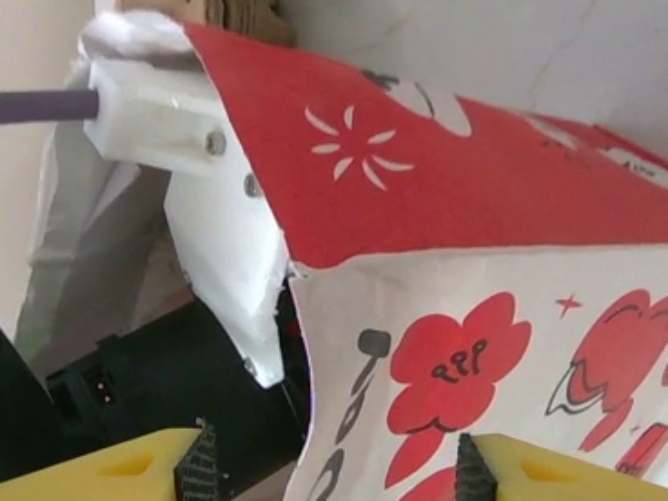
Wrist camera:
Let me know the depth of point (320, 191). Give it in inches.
5 inches
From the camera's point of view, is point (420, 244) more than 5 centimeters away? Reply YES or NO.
YES
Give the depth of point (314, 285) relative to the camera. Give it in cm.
12 centimeters
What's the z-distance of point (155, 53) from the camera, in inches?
6 inches
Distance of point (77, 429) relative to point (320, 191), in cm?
9 centimeters
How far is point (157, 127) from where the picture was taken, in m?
0.16 meters
